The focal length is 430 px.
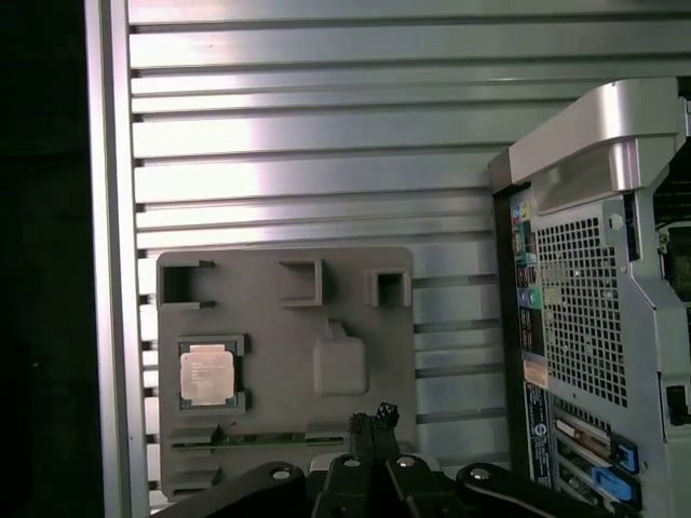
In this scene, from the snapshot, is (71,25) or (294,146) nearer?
(294,146)

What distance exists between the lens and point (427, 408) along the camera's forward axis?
14.81 inches

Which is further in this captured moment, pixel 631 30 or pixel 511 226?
pixel 631 30

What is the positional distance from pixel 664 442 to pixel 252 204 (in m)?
0.325

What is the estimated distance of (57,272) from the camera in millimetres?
1168

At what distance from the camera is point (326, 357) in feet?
0.750

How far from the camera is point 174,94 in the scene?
0.375 meters

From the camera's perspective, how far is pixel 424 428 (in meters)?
0.376

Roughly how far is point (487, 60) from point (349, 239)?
0.678 ft

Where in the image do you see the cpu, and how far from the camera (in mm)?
[211, 376], 347 mm

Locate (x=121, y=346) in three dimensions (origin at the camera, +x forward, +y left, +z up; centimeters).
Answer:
(36.9, 19.3, -7.1)

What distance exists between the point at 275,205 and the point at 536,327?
0.239 m

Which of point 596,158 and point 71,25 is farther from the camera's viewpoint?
point 71,25

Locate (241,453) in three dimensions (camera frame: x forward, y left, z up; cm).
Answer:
(36.1, 8.7, -16.0)

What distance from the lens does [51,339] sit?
116.0 cm

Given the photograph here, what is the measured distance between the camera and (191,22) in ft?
1.238

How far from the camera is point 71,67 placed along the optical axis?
3.864ft

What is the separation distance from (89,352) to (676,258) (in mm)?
1290
